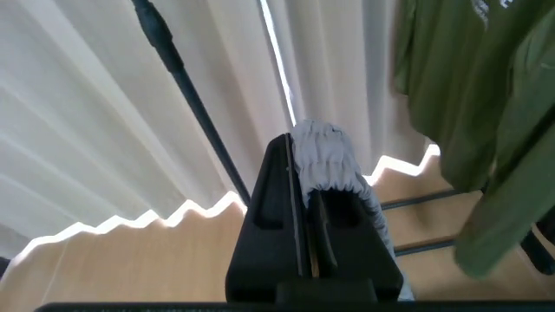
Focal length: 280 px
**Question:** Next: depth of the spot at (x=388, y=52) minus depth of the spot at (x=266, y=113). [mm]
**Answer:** -115 mm

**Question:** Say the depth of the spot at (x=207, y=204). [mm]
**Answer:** 1092 mm

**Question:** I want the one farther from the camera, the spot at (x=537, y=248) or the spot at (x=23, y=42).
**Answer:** The spot at (x=537, y=248)

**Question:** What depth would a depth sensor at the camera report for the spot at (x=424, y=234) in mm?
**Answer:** 882 mm

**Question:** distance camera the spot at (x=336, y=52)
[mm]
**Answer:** 701 mm

